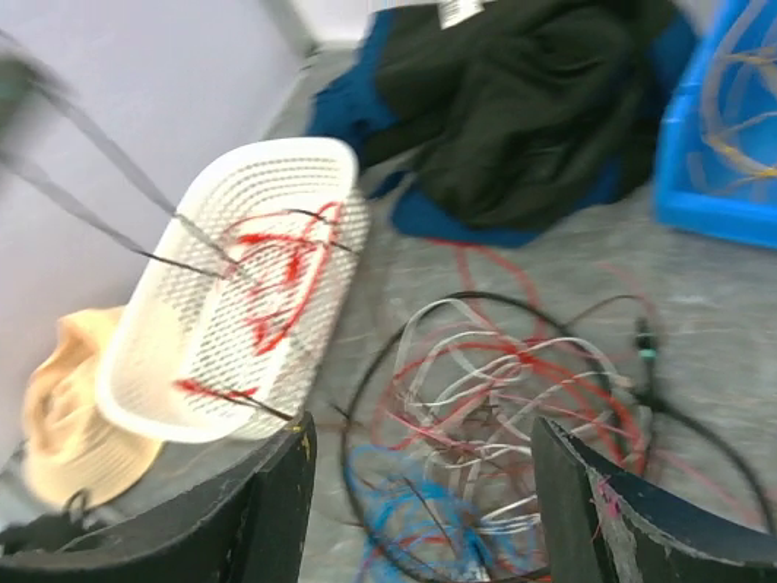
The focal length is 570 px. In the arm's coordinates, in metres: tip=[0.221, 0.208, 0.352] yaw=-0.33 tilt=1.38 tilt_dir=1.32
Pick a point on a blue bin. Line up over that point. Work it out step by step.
Blue bin: at (704, 196)
Going straight down, the gripper lands at: (604, 580)
Gap right in the image ≈ 0.130 m
Gap up in the image ≈ 0.278 m
Image right, in the arm's axes = (cos(yaw), sin(yaw)) = (cos(-0.33), sin(-0.33)) = (0.946, -0.324)
Image up, in the arm's axes = (-sin(yaw), cos(yaw)) = (0.324, 0.946)
Move = gap right × image right + gap up × image up = 0.130 × (0.946, -0.324) + 0.278 × (0.324, 0.946) = (0.213, 0.221) m
Target = tip + move = (0.221, 0.208) + (0.213, 0.221) = (0.434, 0.429) m
Length of the move = √(0.213² + 0.221²) = 0.307 m
Already lined up (within 0.02 m)? 0.307 ≥ 0.02, so no
